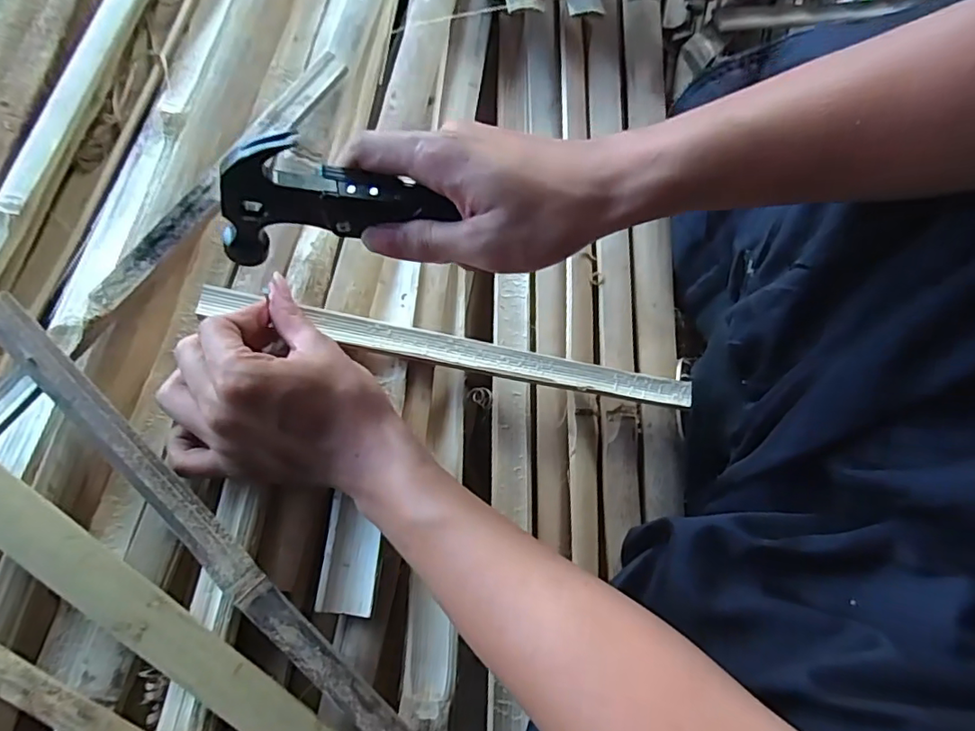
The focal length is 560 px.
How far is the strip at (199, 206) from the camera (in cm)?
33.5
